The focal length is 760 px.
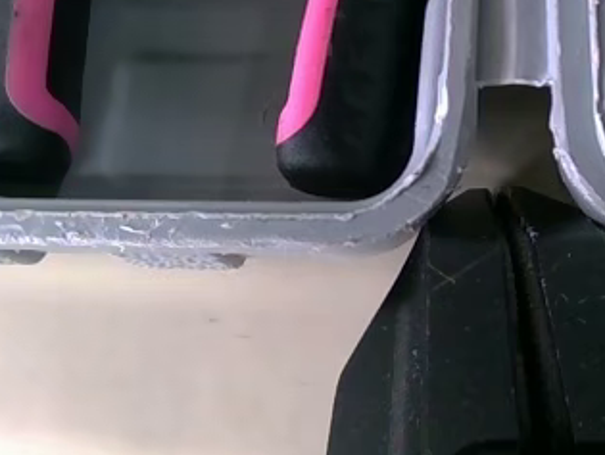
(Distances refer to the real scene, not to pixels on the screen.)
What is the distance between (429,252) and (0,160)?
0.166ft

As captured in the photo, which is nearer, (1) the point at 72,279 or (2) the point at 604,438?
(2) the point at 604,438

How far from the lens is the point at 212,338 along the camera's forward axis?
106 millimetres

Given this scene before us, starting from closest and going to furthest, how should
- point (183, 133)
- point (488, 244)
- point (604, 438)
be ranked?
1. point (604, 438)
2. point (488, 244)
3. point (183, 133)

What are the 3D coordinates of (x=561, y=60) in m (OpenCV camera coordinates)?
(0.027, -0.017, 0.075)

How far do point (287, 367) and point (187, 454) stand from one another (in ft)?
0.054

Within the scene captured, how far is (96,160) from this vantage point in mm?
102

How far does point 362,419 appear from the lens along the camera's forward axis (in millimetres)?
62

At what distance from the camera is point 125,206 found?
0.081 meters

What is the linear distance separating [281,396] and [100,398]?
0.94 inches

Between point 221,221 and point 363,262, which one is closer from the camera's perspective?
point 221,221

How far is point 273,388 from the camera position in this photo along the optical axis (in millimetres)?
103

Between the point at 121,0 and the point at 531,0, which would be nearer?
the point at 531,0

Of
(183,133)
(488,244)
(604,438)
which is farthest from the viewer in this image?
(183,133)

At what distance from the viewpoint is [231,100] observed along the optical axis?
0.103 metres

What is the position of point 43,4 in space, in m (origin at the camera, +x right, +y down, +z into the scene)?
(-0.031, -0.027, 0.097)

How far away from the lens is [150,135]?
4.03 inches

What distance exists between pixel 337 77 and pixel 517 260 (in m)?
0.027

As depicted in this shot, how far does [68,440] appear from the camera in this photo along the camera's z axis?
10.7 cm

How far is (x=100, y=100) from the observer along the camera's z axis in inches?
4.06

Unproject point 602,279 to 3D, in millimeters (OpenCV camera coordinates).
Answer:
(28, 5, 69)

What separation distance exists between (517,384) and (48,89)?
0.066 m

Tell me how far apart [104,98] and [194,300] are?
0.029 m
